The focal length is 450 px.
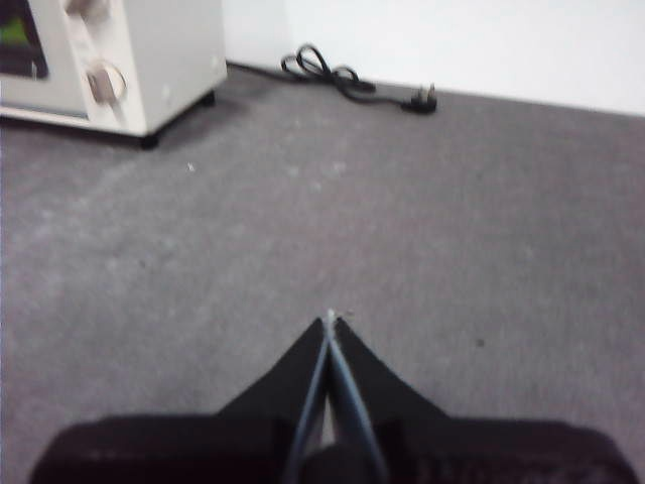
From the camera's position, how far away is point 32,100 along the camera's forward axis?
0.46 metres

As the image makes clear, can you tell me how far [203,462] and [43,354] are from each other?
0.27 m

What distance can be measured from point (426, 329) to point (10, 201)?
367 millimetres

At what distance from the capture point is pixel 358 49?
71.6cm

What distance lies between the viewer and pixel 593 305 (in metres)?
0.34

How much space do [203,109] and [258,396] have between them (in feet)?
1.86

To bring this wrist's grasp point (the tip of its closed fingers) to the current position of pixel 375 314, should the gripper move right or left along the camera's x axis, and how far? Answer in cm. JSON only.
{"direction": "right", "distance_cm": 3.1}

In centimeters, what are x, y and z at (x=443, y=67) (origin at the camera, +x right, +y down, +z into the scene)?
(17.4, -26.7, 70.2)

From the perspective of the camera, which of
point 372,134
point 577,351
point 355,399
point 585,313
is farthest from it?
point 372,134

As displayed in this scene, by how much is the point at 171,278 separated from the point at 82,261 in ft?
0.23

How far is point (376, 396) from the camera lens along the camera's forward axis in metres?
0.09

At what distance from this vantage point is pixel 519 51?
26.22 inches

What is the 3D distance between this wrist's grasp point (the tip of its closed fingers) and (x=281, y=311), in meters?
0.18

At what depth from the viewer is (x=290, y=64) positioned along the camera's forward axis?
0.72m

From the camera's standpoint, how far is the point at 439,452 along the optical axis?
2.09 inches

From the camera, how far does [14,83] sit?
1.493 ft

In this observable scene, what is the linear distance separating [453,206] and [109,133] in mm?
385

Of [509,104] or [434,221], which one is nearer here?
[434,221]

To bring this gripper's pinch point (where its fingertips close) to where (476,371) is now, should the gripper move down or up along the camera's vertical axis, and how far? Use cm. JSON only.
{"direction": "down", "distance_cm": 5.5}

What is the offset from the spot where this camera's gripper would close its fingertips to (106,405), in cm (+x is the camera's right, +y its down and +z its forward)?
(-12.1, 6.3, 11.3)

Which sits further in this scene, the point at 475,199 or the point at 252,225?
the point at 475,199

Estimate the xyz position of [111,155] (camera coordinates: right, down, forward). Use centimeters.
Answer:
(-22.7, -8.8, 47.3)

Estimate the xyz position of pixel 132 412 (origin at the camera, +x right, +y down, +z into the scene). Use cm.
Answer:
(-10.6, 9.2, 24.5)

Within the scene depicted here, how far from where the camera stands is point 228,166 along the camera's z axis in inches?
18.60

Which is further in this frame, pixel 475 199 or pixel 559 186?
pixel 559 186

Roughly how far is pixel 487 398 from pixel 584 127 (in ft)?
1.64

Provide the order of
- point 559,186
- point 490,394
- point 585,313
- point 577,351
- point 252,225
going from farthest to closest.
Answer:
point 559,186 → point 252,225 → point 585,313 → point 577,351 → point 490,394
